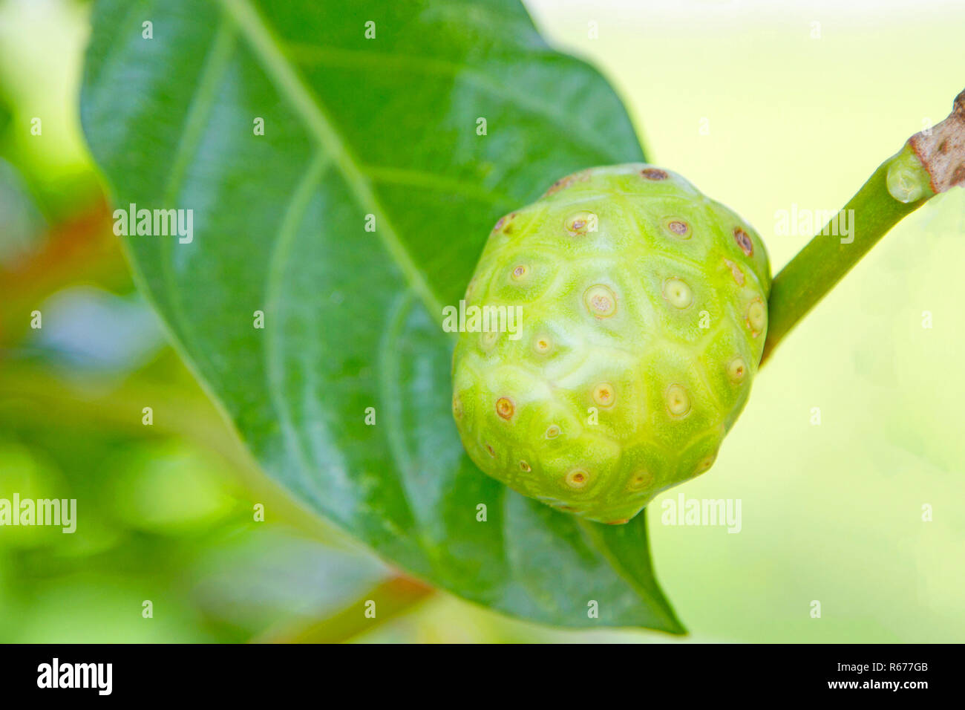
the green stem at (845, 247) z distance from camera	20.5 centimetres
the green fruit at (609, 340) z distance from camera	21.1 centimetres
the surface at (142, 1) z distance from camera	27.3 centimetres
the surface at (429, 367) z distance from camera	26.2 centimetres
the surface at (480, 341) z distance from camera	22.2 centimetres
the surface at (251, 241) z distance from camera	26.6 centimetres
